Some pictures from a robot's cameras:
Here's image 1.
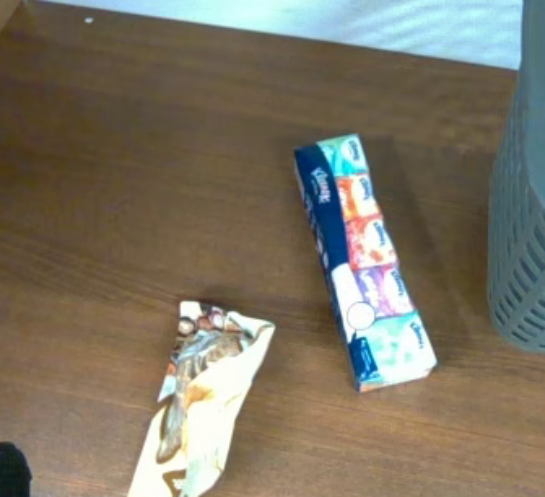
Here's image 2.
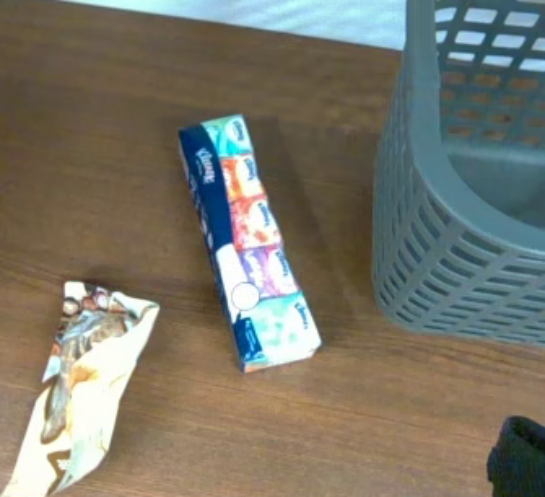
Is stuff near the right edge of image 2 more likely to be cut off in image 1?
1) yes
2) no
1

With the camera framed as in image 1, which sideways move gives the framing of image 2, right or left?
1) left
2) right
2

